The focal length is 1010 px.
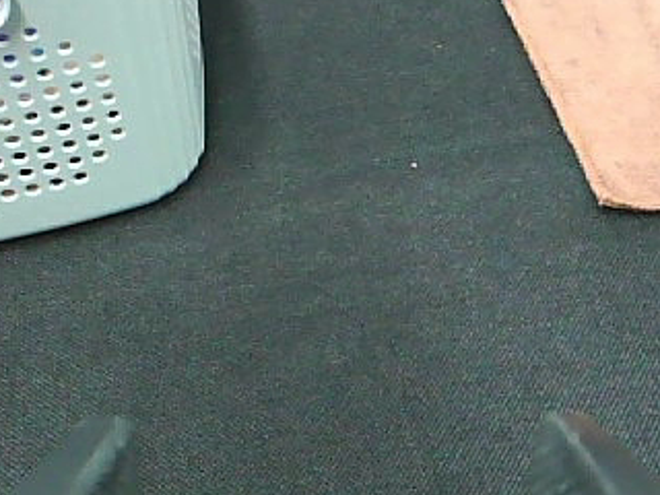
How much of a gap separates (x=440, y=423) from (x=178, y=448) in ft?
0.335

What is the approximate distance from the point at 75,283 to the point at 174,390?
74 mm

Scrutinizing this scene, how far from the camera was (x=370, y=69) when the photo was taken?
529 mm

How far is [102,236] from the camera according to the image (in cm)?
46.3

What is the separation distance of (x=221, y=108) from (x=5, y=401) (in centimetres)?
18.3

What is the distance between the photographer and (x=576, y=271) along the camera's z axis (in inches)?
17.48

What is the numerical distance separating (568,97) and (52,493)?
452mm

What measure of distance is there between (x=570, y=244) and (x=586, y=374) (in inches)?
2.64

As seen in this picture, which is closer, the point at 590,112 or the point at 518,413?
the point at 518,413

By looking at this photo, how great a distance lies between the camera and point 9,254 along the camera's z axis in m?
0.458

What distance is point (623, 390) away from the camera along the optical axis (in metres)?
0.406

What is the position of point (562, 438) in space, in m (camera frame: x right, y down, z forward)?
(0.025, 0.021, 0.111)

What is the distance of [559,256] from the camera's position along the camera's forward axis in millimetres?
449

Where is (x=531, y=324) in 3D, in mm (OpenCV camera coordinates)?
(84, 32, 427)

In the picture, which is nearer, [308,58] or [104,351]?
[104,351]

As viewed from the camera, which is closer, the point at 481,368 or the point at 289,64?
the point at 481,368

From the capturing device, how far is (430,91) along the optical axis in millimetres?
518

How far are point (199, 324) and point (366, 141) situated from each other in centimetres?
12.9

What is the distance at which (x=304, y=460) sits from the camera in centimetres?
39.1

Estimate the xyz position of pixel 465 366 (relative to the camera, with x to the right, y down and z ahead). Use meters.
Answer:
(0.055, 0.048, 0.415)

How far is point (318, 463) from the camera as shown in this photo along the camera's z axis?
39.0 cm
